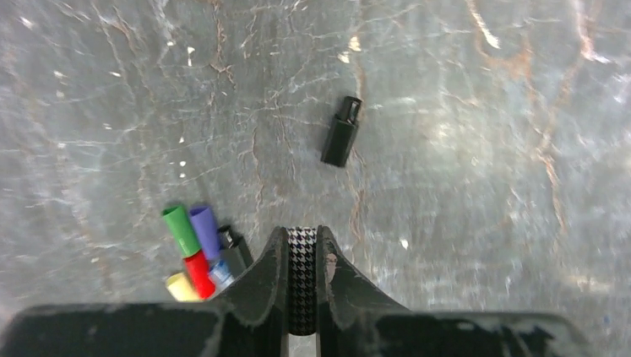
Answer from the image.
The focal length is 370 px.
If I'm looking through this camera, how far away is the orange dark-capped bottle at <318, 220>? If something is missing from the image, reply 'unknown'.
unknown
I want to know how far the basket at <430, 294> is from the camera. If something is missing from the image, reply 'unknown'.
unknown
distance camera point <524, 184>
It's roughly 0.186 metres from the lens.
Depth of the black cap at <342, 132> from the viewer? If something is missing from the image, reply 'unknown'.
Approximately 0.174 metres.
